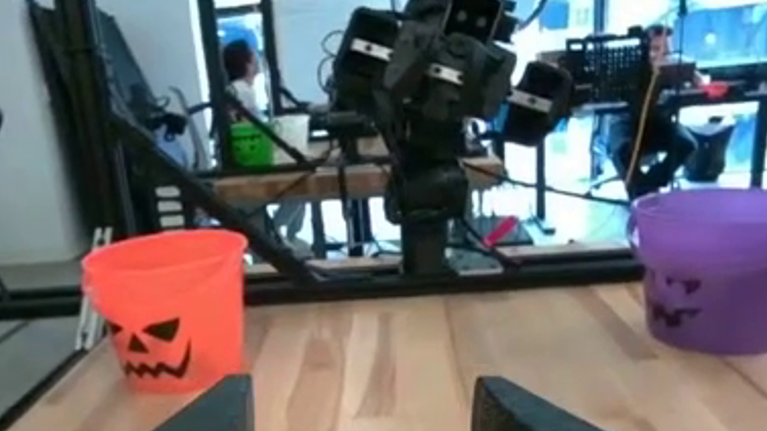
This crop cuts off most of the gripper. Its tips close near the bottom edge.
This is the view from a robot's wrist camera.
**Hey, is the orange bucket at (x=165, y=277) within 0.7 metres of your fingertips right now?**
Yes

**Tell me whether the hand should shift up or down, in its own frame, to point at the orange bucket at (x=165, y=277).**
Down

